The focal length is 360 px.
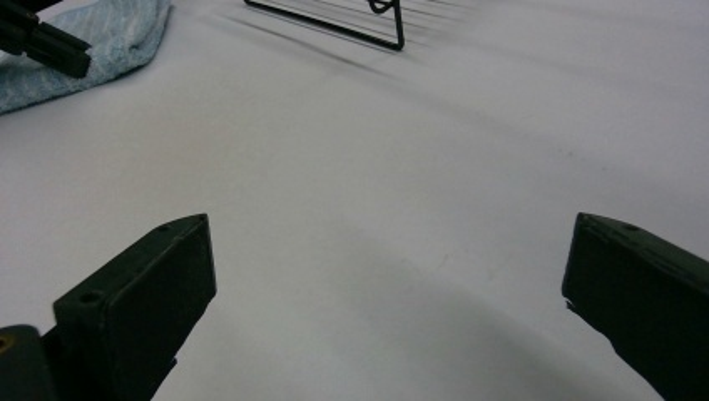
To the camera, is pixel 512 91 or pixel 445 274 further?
pixel 512 91

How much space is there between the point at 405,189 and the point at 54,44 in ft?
0.984

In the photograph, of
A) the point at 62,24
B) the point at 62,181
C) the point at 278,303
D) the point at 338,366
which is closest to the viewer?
the point at 338,366

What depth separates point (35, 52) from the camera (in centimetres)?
28.0

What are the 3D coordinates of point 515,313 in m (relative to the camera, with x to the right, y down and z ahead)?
(0.059, 0.041, 0.131)

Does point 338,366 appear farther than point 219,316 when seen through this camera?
No

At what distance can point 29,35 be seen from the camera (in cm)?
27.3

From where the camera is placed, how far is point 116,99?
0.291 meters

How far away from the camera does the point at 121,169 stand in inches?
9.15

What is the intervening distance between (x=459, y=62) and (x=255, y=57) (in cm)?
15.7

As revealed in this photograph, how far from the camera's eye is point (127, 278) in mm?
62

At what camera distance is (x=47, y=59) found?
0.937 feet

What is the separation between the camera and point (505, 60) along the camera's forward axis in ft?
0.728

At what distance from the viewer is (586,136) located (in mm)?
174

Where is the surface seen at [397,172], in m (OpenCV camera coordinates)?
(0.022, -0.014, 0.184)

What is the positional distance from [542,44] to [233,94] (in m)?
0.208

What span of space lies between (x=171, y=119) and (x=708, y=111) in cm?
30.8

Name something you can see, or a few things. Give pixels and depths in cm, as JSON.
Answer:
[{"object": "cloth", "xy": [117, 40], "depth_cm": 31.9}]
